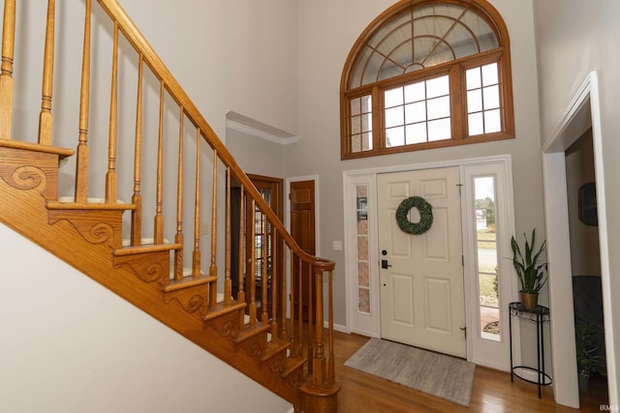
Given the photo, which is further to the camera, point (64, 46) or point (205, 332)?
point (64, 46)

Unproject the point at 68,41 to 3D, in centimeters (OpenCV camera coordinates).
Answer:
(-174, -120, 205)

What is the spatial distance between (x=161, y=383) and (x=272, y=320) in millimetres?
871

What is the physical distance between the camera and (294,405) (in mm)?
2100

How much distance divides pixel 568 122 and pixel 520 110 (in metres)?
1.34

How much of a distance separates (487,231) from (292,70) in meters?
3.29

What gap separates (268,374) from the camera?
74.6 inches

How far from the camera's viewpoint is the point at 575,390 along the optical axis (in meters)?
2.25

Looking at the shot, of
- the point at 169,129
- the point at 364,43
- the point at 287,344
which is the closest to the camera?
the point at 287,344

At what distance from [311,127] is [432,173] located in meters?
1.80

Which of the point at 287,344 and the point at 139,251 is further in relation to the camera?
the point at 287,344

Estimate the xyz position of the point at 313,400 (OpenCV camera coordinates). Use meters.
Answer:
(0.02, 1.42, 2.08)

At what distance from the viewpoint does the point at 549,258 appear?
2.37 metres

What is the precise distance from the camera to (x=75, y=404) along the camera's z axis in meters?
1.09

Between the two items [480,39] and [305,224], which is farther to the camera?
[305,224]

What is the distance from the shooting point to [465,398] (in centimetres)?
237

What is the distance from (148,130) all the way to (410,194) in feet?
9.14

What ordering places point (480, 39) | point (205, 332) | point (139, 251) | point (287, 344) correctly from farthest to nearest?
point (480, 39) > point (287, 344) > point (205, 332) > point (139, 251)

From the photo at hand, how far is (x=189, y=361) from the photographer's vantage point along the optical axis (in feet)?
4.83

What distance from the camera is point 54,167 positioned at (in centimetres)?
103

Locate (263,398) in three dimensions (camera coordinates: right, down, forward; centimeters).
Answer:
(-31, 126, 187)

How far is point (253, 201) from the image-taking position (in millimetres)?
1882

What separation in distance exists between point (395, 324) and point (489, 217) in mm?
1632
